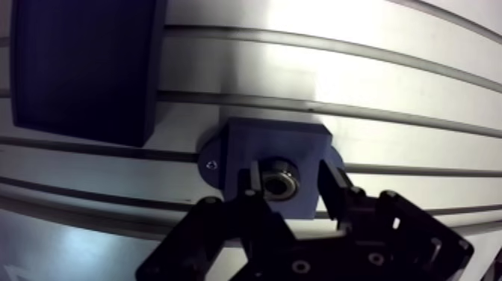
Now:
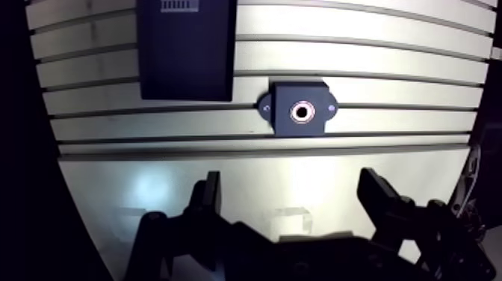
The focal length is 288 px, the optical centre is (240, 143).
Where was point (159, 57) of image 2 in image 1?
[47, 58]
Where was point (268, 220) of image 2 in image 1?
out of view
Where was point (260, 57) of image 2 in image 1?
[210, 69]
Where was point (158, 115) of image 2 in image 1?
[49, 153]
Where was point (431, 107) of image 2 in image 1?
[476, 174]
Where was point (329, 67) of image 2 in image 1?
[336, 99]
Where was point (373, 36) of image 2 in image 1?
[413, 50]
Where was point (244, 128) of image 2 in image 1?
[176, 193]
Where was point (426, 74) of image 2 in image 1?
[480, 123]
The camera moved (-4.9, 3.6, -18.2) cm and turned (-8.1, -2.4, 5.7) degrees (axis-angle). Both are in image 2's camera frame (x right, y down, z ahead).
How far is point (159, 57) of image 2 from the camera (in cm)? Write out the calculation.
In image 1: (47, 58)
Lens distortion: too large to triangulate
Depth: about 36.9 cm
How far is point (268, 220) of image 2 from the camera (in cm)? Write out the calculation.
In image 1: out of view, so can't triangulate
Depth: about 51.5 cm
